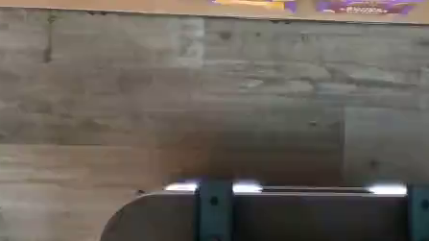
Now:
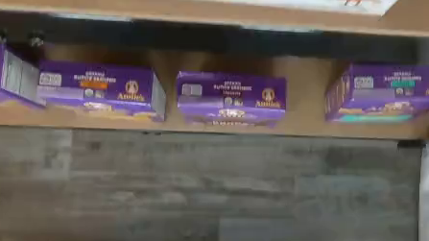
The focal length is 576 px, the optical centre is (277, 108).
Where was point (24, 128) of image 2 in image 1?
[160, 17]
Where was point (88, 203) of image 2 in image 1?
[221, 89]
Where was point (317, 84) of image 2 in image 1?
out of view
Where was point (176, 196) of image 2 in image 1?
[303, 85]
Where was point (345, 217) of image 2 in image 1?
out of view
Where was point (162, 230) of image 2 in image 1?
[290, 117]
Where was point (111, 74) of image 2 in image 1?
out of view
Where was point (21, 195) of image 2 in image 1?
[160, 81]
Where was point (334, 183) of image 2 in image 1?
out of view
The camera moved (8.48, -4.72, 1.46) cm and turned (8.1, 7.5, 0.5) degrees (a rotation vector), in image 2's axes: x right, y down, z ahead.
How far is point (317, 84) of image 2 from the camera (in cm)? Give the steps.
Same point in image 1: out of view, so can't triangulate
Estimated depth ~ 95.6 cm
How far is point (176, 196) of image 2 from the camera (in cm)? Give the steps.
Same point in image 1: (303, 85)
Lens distortion: small
Without the rotation = (303, 85) rotated by (-8.1, -7.5, -0.5) degrees = (227, 167)
Disparity in x = 227 - 176 = 51 px
Pixels from centre = 227 - 277 = -50 px
Depth = (focal length * move right - pixels from centre * move ahead) / disparity = (576 * 8.48 - (-50) * 1.46) / 51 = (4884.48 - (-73)) / 51 = 4957.48 / 51 = 97.2 cm
